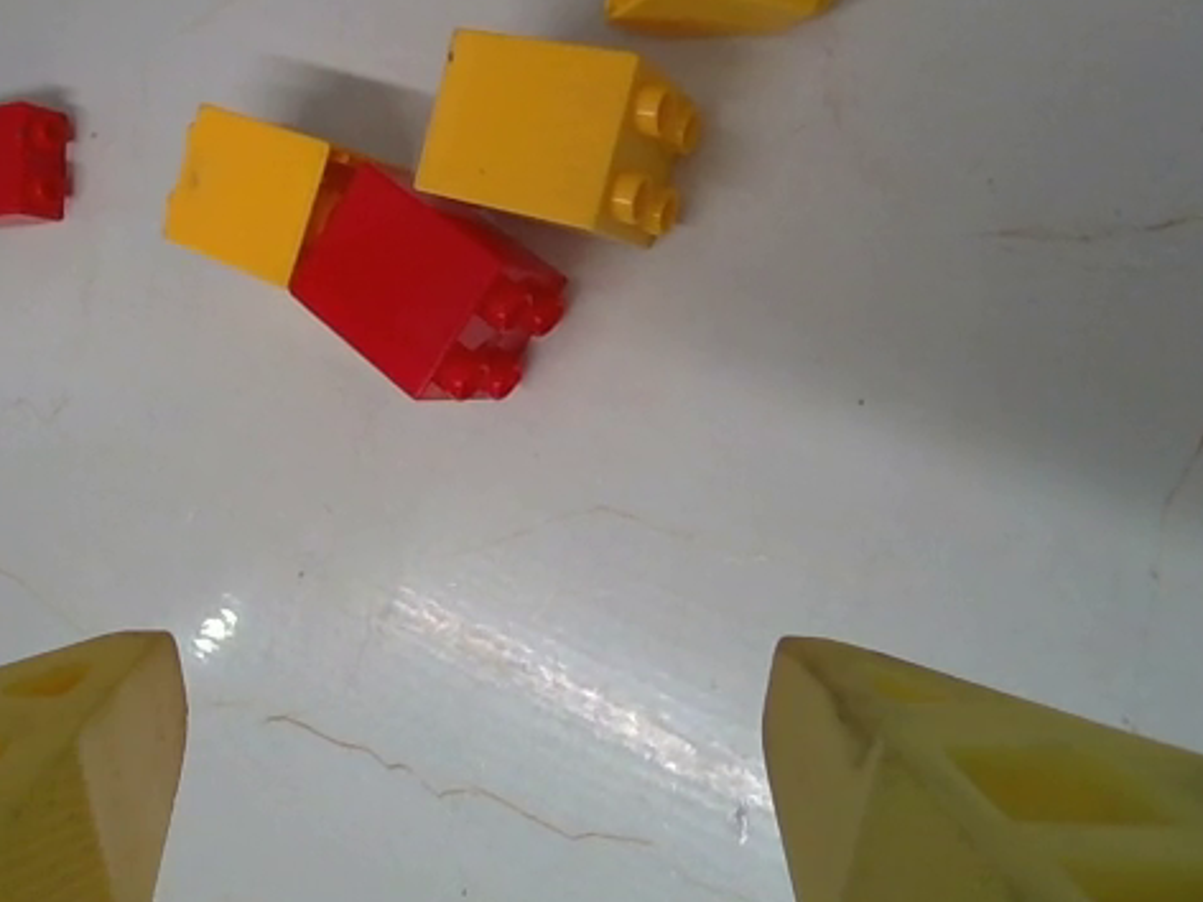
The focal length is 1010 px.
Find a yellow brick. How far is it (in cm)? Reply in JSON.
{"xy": [245, 192], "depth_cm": 21.2}
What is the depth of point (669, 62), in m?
0.201
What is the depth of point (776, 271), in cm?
18.9
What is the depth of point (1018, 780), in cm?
7.2
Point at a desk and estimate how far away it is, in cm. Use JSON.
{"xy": [977, 482], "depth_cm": 17.1}
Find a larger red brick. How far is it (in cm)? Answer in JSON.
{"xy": [424, 284], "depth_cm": 19.0}
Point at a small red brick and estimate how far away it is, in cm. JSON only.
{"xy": [1, 161], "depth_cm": 27.6}
